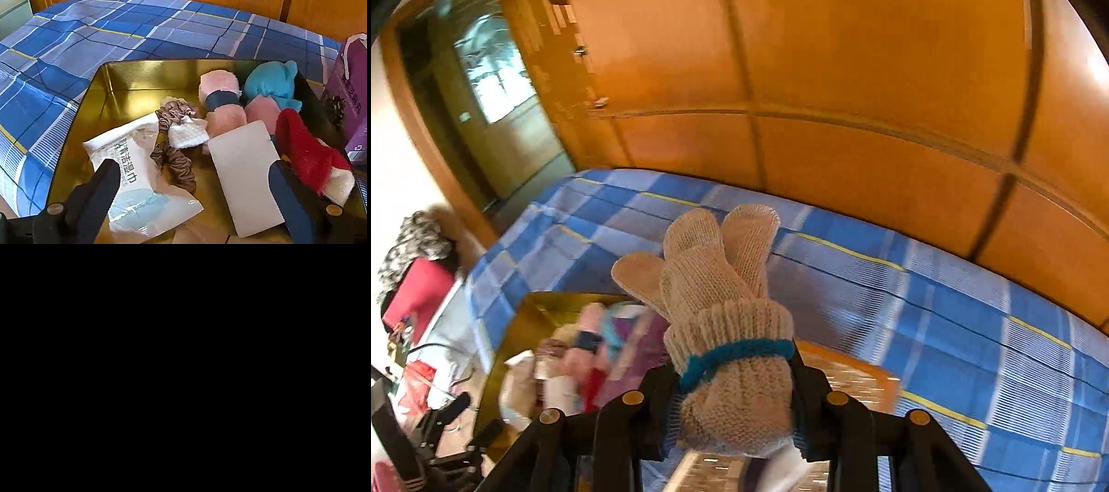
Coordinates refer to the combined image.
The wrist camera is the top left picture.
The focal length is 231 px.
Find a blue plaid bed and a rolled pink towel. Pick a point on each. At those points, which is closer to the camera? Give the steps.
Blue plaid bed: pixel (121, 32), depth: about 46.1 cm
Rolled pink towel: pixel (220, 100), depth: about 26.8 cm
Comparison: 26.8 < 46.1
Answer: rolled pink towel
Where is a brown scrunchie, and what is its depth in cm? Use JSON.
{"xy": [182, 170], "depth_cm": 21.4}
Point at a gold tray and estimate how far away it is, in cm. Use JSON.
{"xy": [128, 77], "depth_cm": 31.4}
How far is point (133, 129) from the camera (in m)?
0.22
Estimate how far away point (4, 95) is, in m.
0.31
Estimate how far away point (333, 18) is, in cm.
46.9
